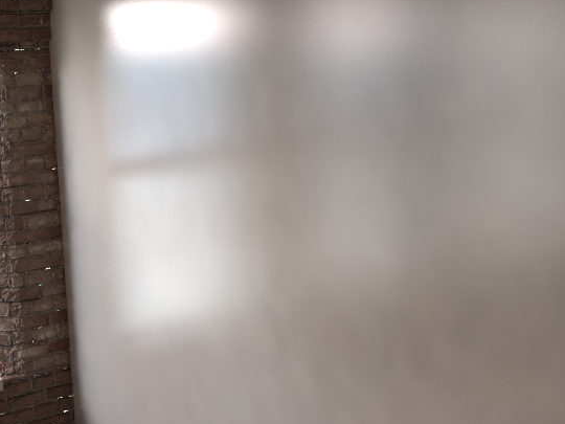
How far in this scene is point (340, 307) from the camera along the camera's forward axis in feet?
10.0

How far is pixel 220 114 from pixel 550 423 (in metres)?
1.65

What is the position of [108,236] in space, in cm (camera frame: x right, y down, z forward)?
(-85, 12, 453)

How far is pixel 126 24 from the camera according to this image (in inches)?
160

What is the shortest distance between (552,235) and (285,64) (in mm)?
1156

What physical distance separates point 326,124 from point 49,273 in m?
2.58

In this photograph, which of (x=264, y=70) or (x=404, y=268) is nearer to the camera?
(x=404, y=268)

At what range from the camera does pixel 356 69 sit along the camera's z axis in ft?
9.21

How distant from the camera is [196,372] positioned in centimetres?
394

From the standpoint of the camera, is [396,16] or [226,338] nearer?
[396,16]

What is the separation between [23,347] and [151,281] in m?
1.22

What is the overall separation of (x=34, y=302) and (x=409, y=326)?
2.81 metres

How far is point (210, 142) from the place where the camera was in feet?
11.8

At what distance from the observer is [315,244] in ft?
10.2

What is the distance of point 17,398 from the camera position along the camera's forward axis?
5023mm

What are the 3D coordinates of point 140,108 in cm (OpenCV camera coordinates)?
(-63, -46, 406)

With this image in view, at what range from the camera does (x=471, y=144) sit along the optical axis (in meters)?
2.48

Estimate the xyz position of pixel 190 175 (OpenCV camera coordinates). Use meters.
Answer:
(-0.37, -0.15, 3.76)

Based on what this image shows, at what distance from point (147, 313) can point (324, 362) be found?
1.34 meters

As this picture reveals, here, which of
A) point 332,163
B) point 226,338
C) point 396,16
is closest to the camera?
point 396,16

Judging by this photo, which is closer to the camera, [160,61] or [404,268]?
[404,268]

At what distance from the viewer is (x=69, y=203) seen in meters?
4.91

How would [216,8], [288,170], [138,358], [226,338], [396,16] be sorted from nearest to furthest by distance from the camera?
[396,16]
[288,170]
[216,8]
[226,338]
[138,358]
